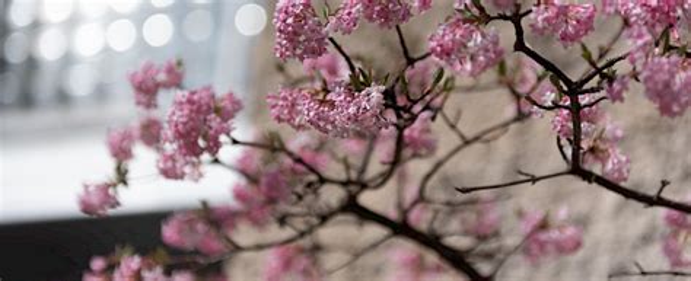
Pixel (219,118) is farther from the camera than the pink flower bunch at pixel (331,109) by 0.24 meters.
The brown branch at pixel (510,184) is farther from the camera than pixel (672,88) by 0.25 meters.
In this image, the depth of pixel (325,114) is roughly 1.45 meters.
Pixel (563,114) appears at a camera distance of 1.50 meters.
Straight-line distance, the pink flower bunch at pixel (331,109) to the brown branch at pixel (510,184): 0.17 meters.
